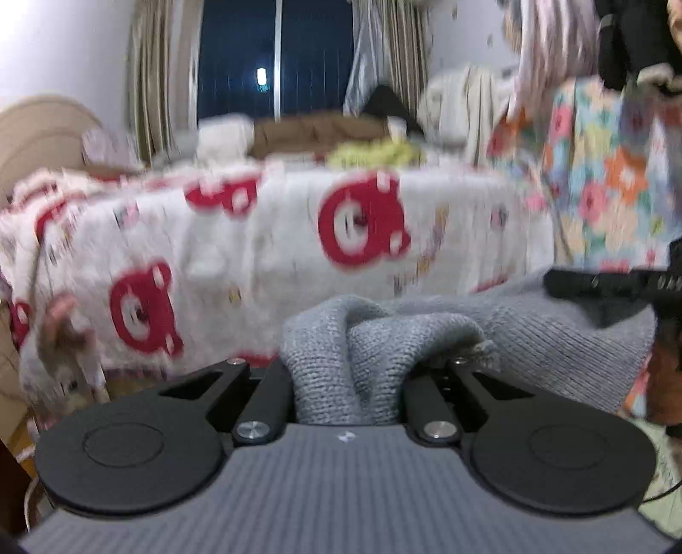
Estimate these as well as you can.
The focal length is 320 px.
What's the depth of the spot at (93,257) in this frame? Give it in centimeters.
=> About 62.0 cm.
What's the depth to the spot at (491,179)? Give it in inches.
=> About 33.7 in.
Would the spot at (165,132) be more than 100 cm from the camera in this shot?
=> Yes.
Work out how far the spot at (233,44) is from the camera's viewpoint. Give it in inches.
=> About 75.8 in.
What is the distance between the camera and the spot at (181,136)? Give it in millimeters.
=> About 1881 mm.
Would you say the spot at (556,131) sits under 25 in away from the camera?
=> No.
